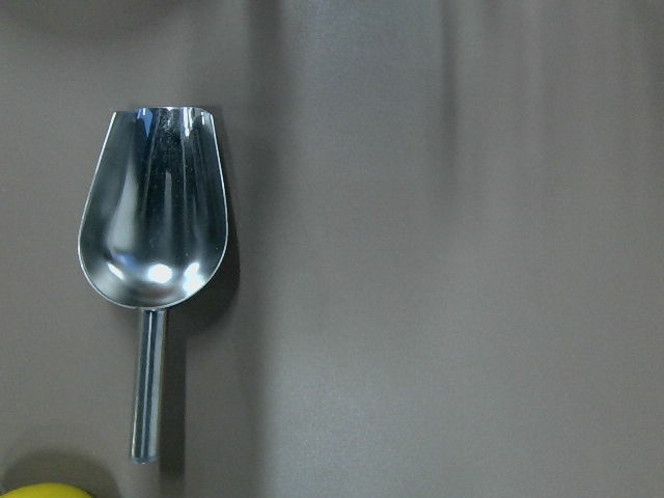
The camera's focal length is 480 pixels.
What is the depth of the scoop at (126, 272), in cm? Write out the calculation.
Real size ≈ 7.7 cm
Edges: (79, 259), (195, 293)
Size in the image = √((195 − 79)² + (293 − 259)²) = 121 px
Depth = focal length × real size / size in the image = 480 × 7.7 / 121 = 30.5 cm
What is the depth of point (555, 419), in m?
0.35
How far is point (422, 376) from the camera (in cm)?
35.2
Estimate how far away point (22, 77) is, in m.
0.35
